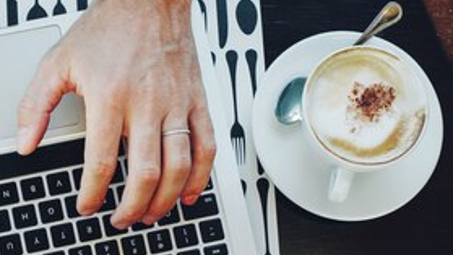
Operator: what depth is the white cup at (362, 112) at
A rough figure will do. Answer in a sentence.
Robot: The white cup at (362, 112) appears at a camera distance of 94 cm.
Operator: Find the depth of the white saucer at (315, 169). A rough figure will do. Answer in a sentence.
Robot: The white saucer at (315, 169) is at a depth of 97 cm.
Operator: How far from the camera would you say point (224, 244) is? A rough figure will do. Tell me briefly.
Robot: The image puts point (224, 244) at a depth of 93 cm.
Operator: If I'm looking through this camera, how far away is point (338, 130)? A rough figure will do. Tell me briefly.
Robot: Point (338, 130) is at a depth of 94 cm.
Operator: Depth of point (226, 111) from the viewer? A rough figure will do. Tell me briefly.
Robot: Point (226, 111) sits 100 cm from the camera.
Operator: Next, the distance between the white cup at (362, 112) and the white saucer at (315, 169). A rough figure will do. Answer in a sentence.
Robot: distance from the white cup at (362, 112) to the white saucer at (315, 169) is roughly 6 cm
Operator: What's the camera depth reading for point (429, 237)? A rough figure will do. Tell me briefly.
Robot: Point (429, 237) has a depth from the camera of 100 cm.
